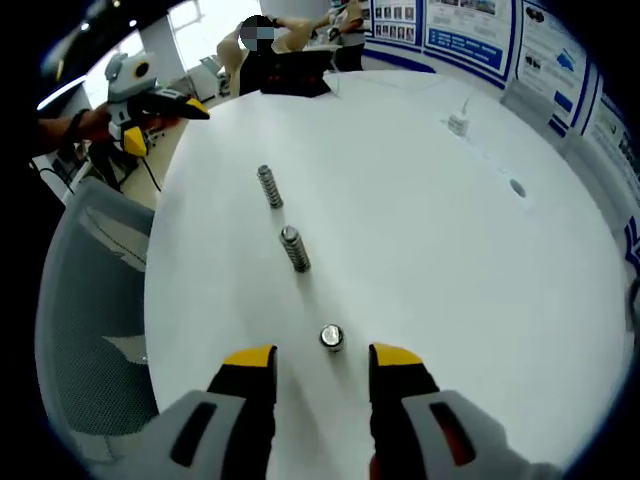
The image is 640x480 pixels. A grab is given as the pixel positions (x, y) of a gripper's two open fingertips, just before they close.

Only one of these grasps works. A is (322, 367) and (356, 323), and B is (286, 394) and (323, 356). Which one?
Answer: A

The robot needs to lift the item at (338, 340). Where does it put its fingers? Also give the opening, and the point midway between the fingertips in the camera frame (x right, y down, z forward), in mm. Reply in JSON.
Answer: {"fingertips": [[311, 352], [355, 327]], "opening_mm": 37, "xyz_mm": [7, 66, 141]}

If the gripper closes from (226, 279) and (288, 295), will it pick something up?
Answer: No

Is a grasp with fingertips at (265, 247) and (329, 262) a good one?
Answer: Yes

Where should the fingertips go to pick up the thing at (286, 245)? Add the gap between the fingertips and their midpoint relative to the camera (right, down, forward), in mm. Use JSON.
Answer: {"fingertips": [[277, 261], [315, 244]], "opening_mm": 36, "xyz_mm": [-23, 4, 179]}

